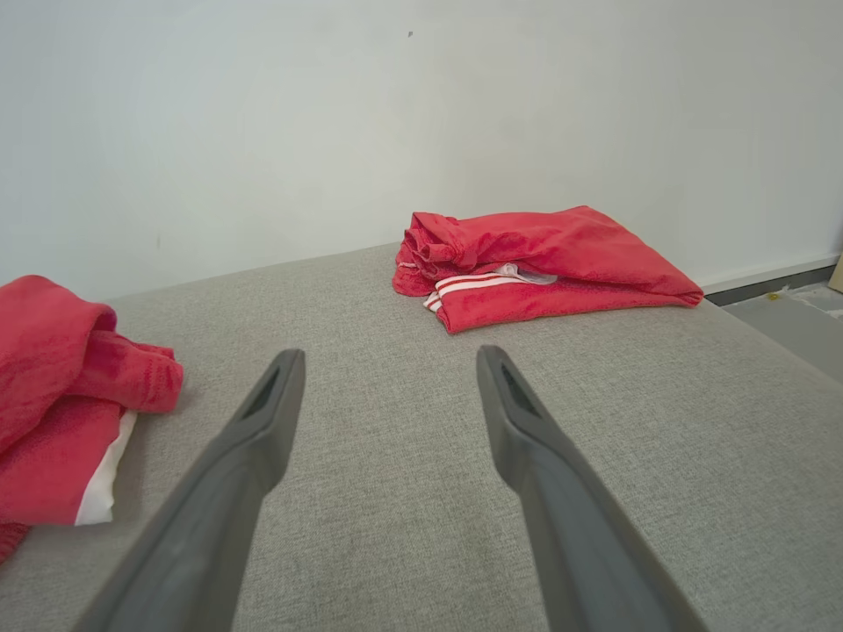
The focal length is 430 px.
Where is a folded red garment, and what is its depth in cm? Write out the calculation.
Location: (573, 247)
Endpoints: (394, 274), (672, 264)
Size in the image = sqrt((672 - 394)^2 + (274 - 264)^2) = 278 px
Physical size ≈ 21.9 cm
Distance from the camera = focal length * physical size / size in the image = 430 * 21.9 / 278 = 33.9 cm
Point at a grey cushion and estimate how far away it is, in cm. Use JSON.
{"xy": [723, 457], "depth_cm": 20.4}
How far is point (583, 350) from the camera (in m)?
0.28
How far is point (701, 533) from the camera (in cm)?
17.5
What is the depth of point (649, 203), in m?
0.71
